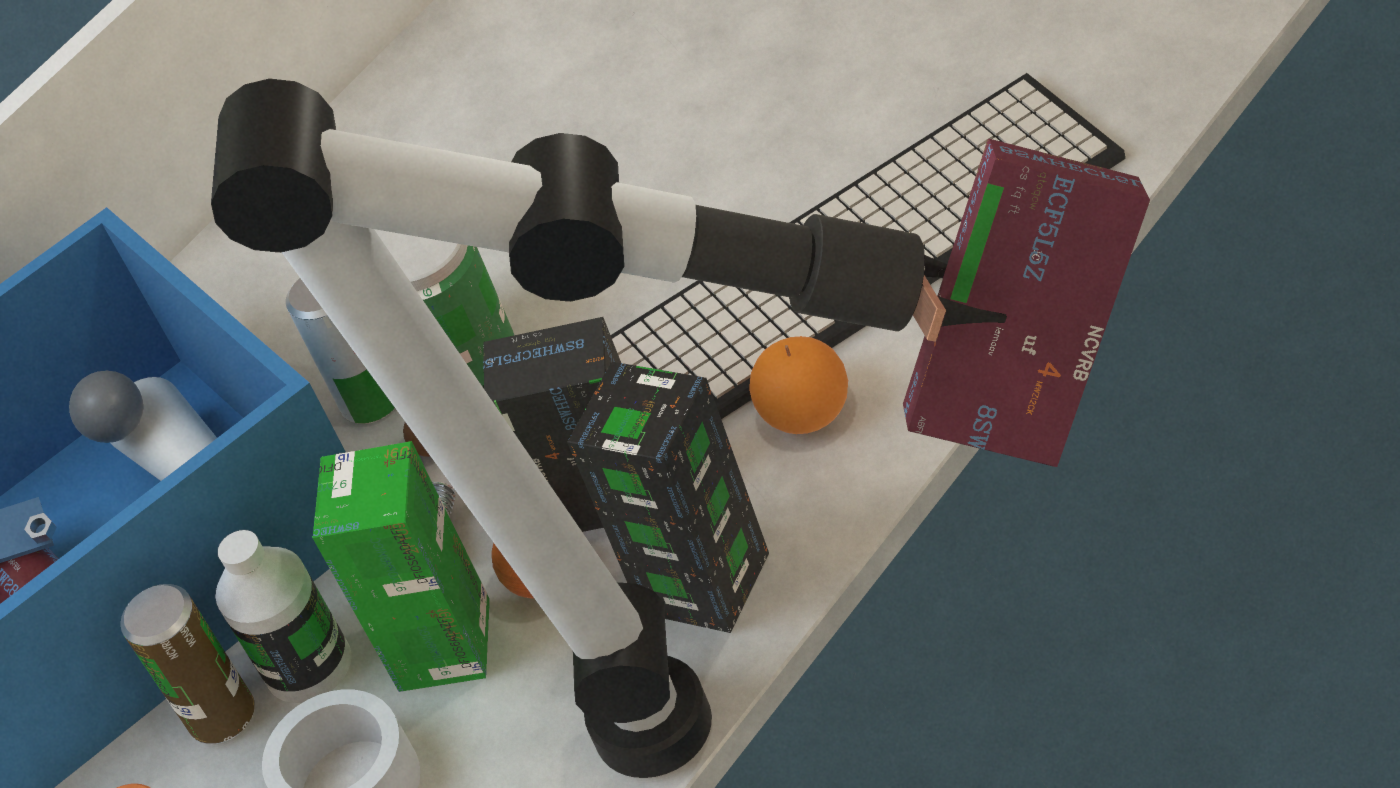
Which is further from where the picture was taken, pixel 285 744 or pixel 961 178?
pixel 961 178

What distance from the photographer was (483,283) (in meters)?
2.095

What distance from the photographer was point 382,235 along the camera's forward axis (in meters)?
2.087

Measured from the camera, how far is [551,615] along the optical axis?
175.2 centimetres

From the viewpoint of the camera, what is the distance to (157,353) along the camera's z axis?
2.226 meters

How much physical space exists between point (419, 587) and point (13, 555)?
375mm

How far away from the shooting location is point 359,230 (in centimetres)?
150.2

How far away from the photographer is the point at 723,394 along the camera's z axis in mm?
2059

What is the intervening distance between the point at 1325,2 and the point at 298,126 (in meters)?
1.096

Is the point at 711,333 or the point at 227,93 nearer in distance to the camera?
the point at 711,333

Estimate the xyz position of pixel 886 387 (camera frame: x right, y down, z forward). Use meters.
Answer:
(0.142, -0.005, 2.043)

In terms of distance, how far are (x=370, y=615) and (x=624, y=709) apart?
0.209m

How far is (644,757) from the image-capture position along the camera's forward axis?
1.836 metres

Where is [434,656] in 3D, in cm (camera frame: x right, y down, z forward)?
(-19.1, 18.9, 193.0)

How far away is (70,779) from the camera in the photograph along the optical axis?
1.982 meters

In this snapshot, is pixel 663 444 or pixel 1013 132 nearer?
pixel 663 444

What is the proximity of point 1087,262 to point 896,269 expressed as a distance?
0.375 ft
